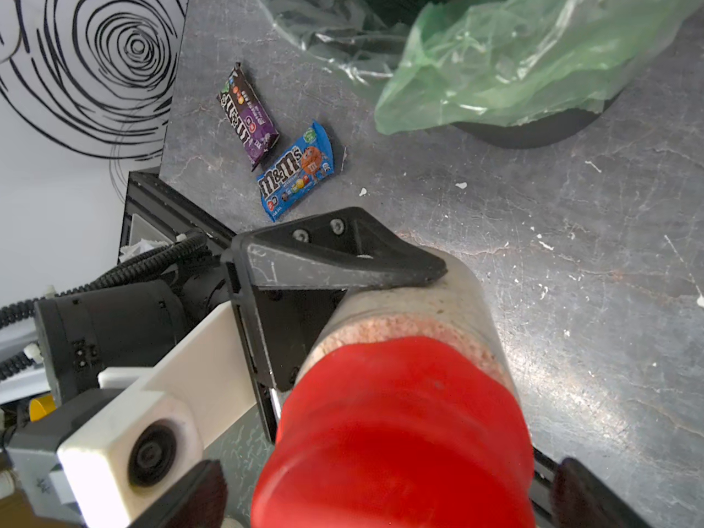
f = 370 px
[request] When a scanner sweeps this picture from top to bottom, does it reach the red lid earlier than the blue candy packet @ [302, 167]?
[reply] no
[request] In a coordinate system for this image where y increases upward, would the red lid get a higher y value than the blue candy packet @ [302, 167]?
[reply] no
